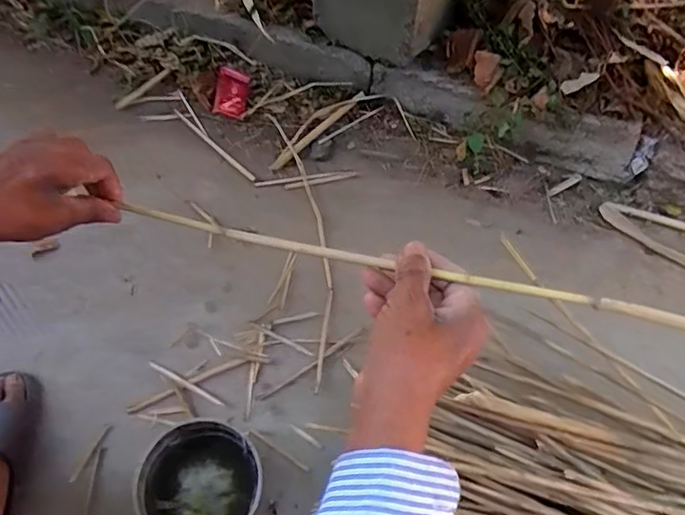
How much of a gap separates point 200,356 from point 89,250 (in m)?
0.276

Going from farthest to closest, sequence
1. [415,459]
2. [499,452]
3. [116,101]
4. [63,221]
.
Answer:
[116,101]
[499,452]
[63,221]
[415,459]

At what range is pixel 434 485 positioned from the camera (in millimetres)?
336

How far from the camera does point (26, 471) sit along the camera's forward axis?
82.7 centimetres

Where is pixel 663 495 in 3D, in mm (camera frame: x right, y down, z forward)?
(400, 297, 737)

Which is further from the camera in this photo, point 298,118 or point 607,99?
point 298,118

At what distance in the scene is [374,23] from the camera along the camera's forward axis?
1121 millimetres

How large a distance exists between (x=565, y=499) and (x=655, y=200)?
0.615 meters

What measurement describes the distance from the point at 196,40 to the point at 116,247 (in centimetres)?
44.0

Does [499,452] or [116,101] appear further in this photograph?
[116,101]

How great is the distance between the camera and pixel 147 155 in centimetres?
109.8

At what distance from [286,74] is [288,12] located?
11.6cm

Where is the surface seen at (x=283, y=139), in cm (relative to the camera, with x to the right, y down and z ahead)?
(-11.2, -22.4, 111.8)

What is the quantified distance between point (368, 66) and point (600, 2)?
41.7cm

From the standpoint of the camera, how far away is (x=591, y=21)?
1.055m

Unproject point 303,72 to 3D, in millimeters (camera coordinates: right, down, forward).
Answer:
(-77, -363, 1163)

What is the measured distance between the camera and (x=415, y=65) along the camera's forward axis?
3.666 ft

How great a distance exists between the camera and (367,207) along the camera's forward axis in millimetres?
1124

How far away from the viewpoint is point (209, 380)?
0.904 metres

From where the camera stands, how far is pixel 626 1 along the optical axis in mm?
1018

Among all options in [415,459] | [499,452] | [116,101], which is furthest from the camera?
[116,101]

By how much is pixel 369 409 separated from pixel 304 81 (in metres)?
0.926

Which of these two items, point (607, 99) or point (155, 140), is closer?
point (607, 99)
